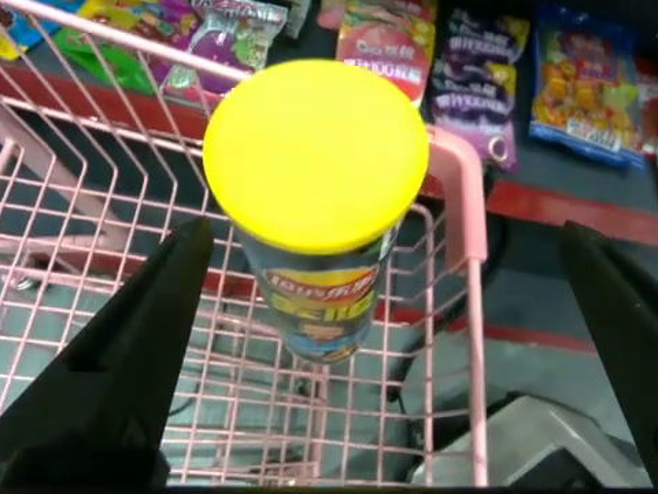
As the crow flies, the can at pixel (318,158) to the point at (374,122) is 22 millimetres.
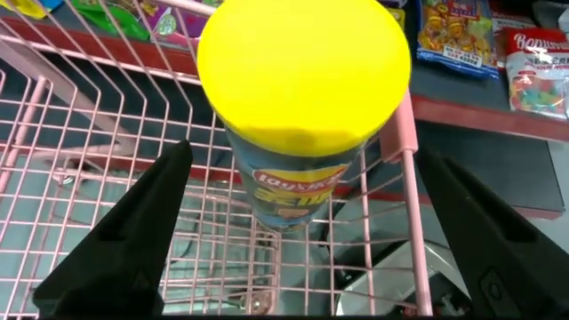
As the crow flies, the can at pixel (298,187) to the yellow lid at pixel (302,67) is 52 millimetres.
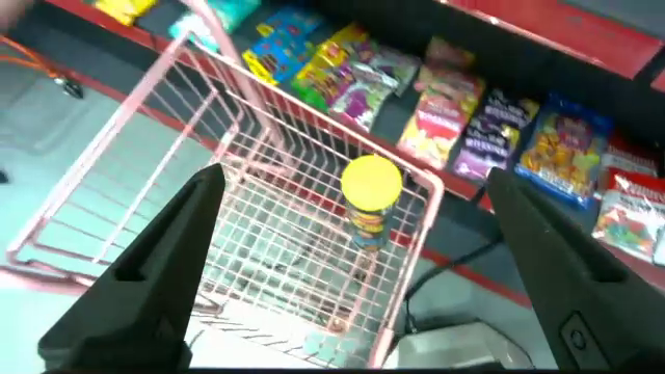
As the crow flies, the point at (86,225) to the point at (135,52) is 661 millimetres.
